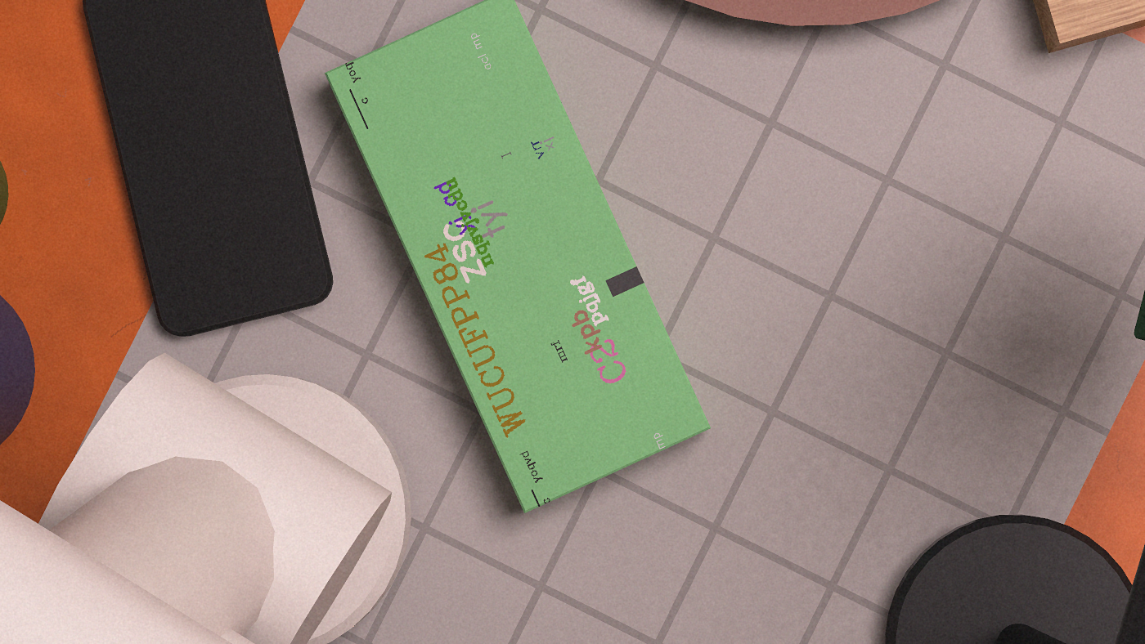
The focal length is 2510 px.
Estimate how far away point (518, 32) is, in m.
0.980
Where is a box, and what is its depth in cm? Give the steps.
Pixel: (517, 251)
Endpoints: (417, 31), (617, 470)
Size in pixels = sqrt((617 - 417)**2 + (470 - 31)**2) = 482 px
True size ~ 18.8 cm
Distance = focal length * true size / size in pixels = 2510 * 18.8 / 482 = 97.9 cm
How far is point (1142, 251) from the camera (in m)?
0.996
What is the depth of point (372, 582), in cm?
96.0
